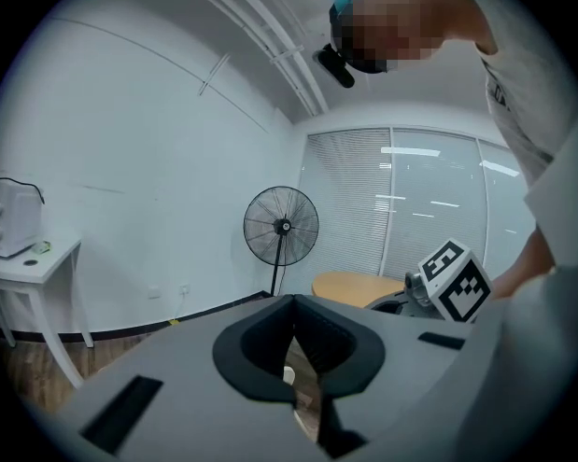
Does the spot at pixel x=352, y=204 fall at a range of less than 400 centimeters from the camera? Yes.
